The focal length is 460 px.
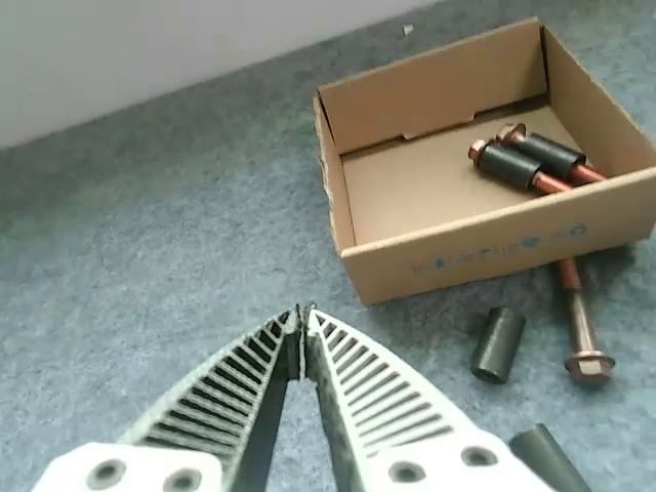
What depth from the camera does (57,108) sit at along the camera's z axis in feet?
1.62

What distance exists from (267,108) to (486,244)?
0.27m

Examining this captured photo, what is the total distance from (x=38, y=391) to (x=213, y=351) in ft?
0.43

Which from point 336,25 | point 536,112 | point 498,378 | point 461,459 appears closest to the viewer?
point 461,459

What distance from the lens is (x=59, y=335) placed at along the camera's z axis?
33.4 cm

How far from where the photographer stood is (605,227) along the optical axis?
22.4 cm

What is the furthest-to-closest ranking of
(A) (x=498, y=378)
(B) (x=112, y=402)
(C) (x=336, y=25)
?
(C) (x=336, y=25), (B) (x=112, y=402), (A) (x=498, y=378)

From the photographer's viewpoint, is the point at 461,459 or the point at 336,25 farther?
the point at 336,25

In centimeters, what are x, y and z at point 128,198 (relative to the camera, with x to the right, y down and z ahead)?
(-17.4, -4.2, 40.4)

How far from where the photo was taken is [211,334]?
0.29 m

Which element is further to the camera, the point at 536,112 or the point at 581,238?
the point at 536,112

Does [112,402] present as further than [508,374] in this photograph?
Yes

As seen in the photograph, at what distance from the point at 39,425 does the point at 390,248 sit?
25.3 cm

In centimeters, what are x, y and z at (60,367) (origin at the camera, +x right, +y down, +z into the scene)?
(-18.3, 8.3, 31.7)

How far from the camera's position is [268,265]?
1.024ft

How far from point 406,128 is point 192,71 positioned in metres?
0.26

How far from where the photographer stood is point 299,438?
24.0cm

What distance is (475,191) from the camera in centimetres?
29.1

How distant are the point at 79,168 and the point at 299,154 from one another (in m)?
0.24

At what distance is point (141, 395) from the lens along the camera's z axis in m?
0.28

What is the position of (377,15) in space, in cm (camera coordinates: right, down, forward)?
(4.7, -21.9, 44.3)

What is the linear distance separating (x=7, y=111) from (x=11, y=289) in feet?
0.73

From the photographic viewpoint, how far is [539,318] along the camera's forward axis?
23.7 centimetres
